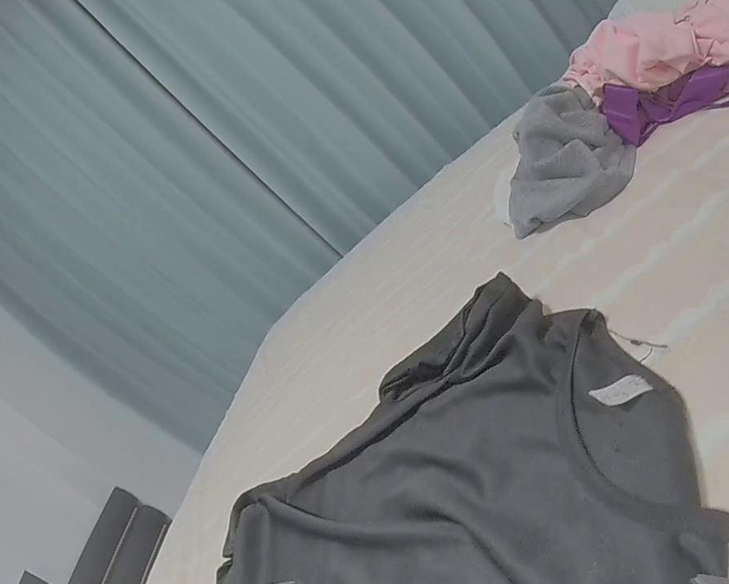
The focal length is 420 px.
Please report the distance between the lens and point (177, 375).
roughly 2.280 m
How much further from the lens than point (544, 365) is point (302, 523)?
roughly 0.111 m
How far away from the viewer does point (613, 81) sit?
roughly 0.425 m
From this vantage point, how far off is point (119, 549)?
roughly 1.862 m
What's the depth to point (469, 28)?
roughly 1.389 m
